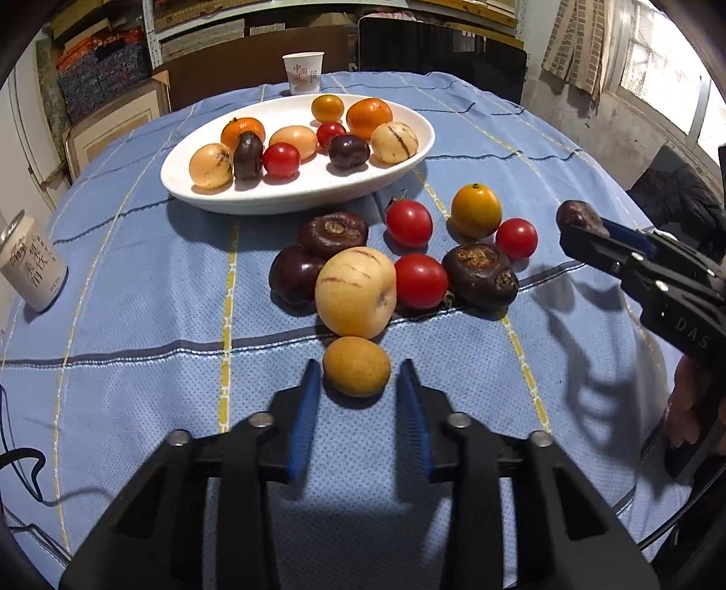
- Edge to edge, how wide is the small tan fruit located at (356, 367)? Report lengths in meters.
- approx. 0.029 meters
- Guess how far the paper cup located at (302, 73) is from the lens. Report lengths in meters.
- approx. 0.355 meters
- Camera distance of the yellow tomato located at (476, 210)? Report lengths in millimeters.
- approx. 166 millimeters
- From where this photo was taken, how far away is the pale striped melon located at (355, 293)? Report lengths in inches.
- approx. 4.5 inches
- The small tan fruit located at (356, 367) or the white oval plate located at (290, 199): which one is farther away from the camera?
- the white oval plate
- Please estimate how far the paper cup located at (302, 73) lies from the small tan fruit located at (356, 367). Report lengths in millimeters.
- approx. 491 millimeters
